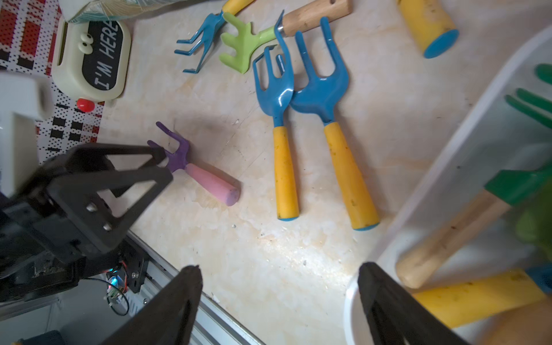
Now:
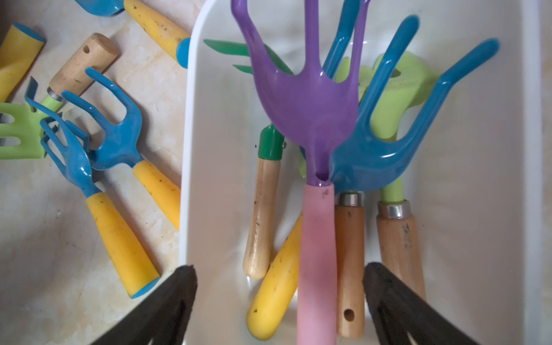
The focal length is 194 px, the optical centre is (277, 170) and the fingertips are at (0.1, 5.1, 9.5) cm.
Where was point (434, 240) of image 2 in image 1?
out of view
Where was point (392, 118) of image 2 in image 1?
out of view
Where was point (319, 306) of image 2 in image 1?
out of view
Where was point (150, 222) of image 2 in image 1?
[308, 170]
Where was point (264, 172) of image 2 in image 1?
[490, 210]
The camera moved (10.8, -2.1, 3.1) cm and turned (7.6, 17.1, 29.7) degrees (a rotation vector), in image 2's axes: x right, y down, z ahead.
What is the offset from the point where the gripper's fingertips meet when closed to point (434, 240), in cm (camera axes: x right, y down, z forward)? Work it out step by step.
Match in image 1: out of view, so can't triangulate
Depth by eye ≈ 13.9 cm
Right of the camera ≈ 11.3 cm
Down from the camera ≈ 4.7 cm
Offset = (right, down, depth) − fingertips = (11.3, 4.7, 13.9) − (0.1, 5.1, 9.5) = (11.2, -0.4, 4.4) cm
Between the fingers? no
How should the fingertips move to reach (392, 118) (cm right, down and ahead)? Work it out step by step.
Match in image 1: out of view, so can't triangulate
Depth by eye ≈ 13.9 cm
Right of the camera ≈ 8.3 cm
Down from the camera ≈ -3.4 cm
Offset = (right, down, depth) − fingertips = (8.3, -3.4, 13.9) − (0.1, 5.1, 9.5) = (8.2, -8.5, 4.4) cm
Between the fingers? no
